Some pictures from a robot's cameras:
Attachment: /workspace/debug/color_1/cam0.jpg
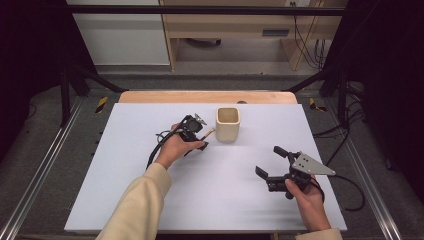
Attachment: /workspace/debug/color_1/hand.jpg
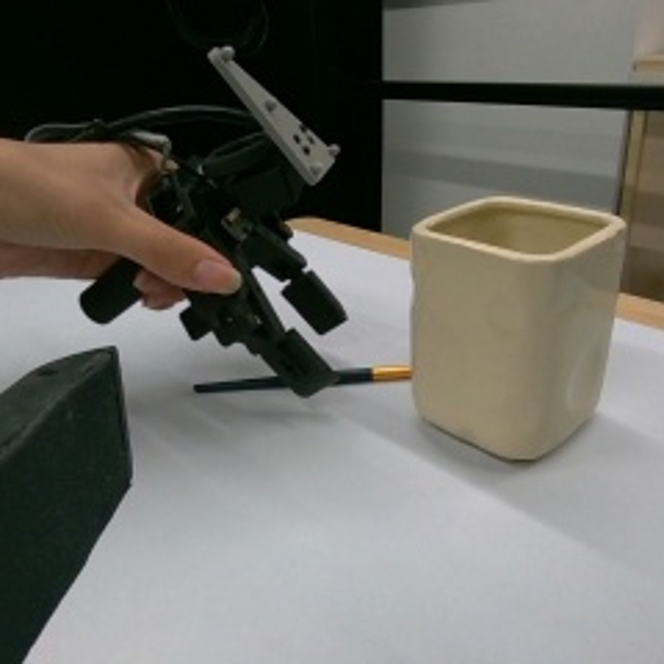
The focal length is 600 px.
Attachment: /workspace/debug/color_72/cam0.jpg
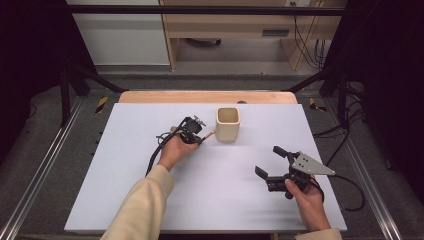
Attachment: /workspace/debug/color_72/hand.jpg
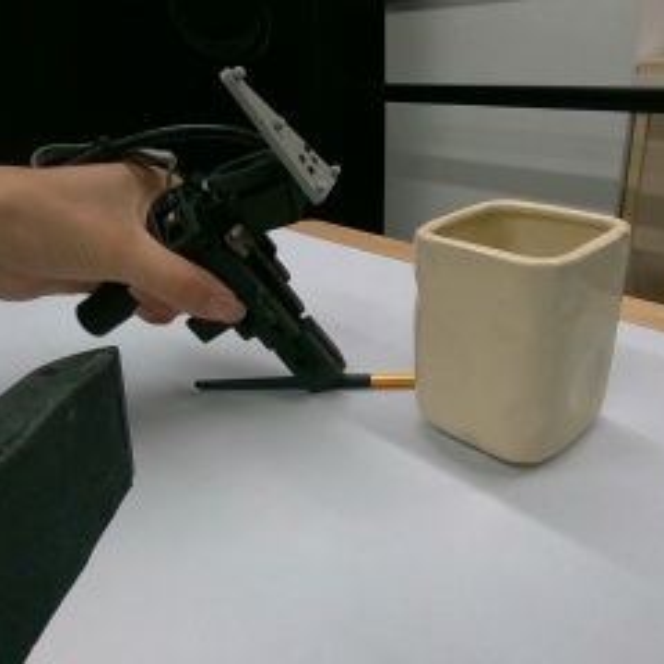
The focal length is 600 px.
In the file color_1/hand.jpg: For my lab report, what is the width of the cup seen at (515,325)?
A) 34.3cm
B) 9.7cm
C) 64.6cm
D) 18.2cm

B)

